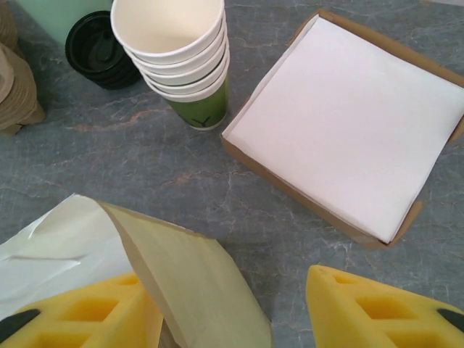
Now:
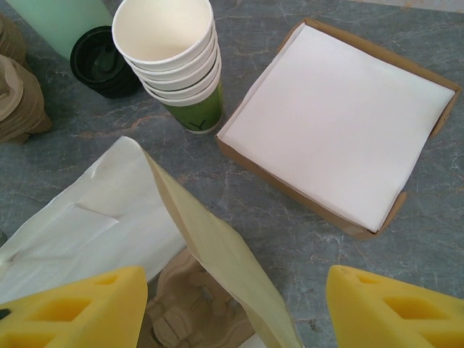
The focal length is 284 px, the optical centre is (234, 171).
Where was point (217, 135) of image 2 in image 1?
[221, 133]
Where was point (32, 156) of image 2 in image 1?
[24, 148]
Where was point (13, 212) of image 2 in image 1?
[3, 208]
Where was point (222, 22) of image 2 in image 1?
[229, 11]
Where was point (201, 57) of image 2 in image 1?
[210, 50]
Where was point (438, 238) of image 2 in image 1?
[450, 249]
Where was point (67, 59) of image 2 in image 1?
[62, 45]
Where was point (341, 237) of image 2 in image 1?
[349, 245]
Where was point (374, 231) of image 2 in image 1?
[386, 242]
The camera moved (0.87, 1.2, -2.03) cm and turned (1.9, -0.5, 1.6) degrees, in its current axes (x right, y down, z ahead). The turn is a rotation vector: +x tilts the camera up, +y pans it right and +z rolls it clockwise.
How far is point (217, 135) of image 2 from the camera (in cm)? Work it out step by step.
Same point in image 1: (221, 133)
Lens distortion: small
Without the rotation = (221, 133) rotated by (-1.9, 0.5, -1.6) degrees = (223, 143)
Shift in y = 143 - 135 = 8 px, too small to triangulate
Estimated depth ≈ 33.2 cm
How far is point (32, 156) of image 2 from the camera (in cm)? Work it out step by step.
Same point in image 1: (24, 148)
Lens distortion: small
Without the rotation = (24, 148) rotated by (-1.9, 0.5, -1.6) degrees = (28, 163)
Shift in y = 163 - 156 = 7 px, too small to triangulate
Estimated depth ≈ 41.5 cm
